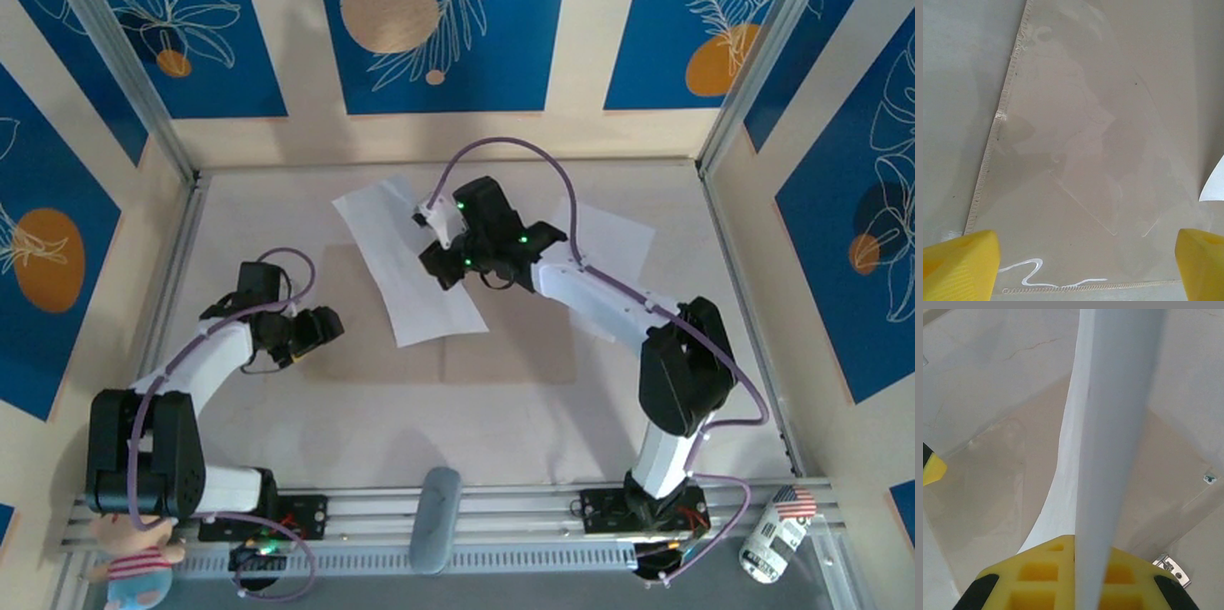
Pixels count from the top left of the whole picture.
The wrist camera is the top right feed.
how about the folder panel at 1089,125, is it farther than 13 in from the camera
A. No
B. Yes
A. No
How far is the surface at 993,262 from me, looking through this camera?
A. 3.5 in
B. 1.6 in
A. 3.5 in
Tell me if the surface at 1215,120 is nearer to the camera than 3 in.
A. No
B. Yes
A. No
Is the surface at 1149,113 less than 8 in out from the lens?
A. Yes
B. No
A. Yes
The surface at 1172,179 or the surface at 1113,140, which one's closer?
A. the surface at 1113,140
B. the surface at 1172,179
A. the surface at 1113,140
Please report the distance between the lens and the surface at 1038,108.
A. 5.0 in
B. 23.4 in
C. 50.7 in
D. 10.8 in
A. 5.0 in
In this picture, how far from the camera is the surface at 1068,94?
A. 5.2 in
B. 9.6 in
A. 5.2 in
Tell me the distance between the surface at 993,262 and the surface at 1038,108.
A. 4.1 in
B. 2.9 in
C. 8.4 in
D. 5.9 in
B. 2.9 in
